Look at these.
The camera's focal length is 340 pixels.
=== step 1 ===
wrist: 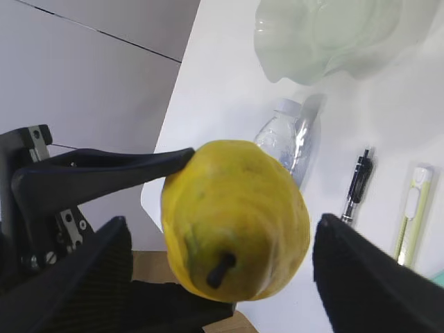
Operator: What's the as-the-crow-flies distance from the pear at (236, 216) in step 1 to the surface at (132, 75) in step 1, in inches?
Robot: Approx. 46.5 in.
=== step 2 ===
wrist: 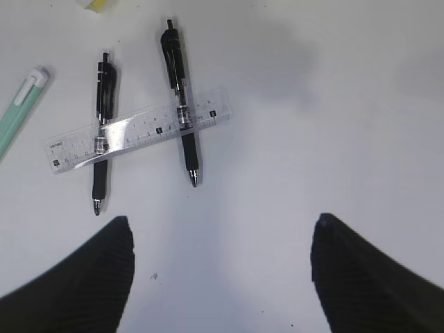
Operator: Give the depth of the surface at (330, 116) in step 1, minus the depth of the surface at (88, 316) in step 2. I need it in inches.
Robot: 13.6 in.
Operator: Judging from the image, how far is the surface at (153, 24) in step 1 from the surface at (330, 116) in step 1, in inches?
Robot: Approx. 36.9 in.
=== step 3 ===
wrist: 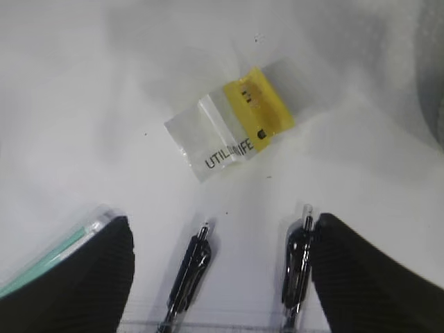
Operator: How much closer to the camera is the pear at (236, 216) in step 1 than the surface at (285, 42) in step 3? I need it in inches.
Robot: 3.0 in.
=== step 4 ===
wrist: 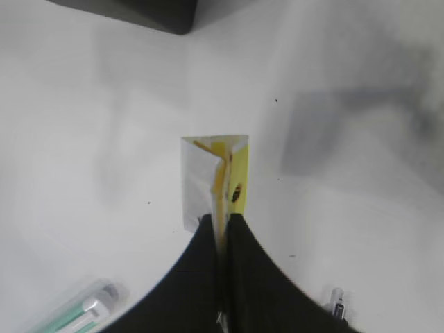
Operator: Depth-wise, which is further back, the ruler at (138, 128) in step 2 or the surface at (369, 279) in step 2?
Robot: The ruler at (138, 128) in step 2.
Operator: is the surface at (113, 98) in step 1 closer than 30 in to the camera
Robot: Nope.
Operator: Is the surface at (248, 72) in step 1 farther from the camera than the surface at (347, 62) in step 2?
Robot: Yep.
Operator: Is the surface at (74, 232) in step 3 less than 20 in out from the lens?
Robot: Yep.
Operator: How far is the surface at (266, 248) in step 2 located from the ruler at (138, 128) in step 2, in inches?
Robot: Approx. 6.2 in.
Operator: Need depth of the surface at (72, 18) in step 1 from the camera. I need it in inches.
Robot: Approx. 41.6 in.
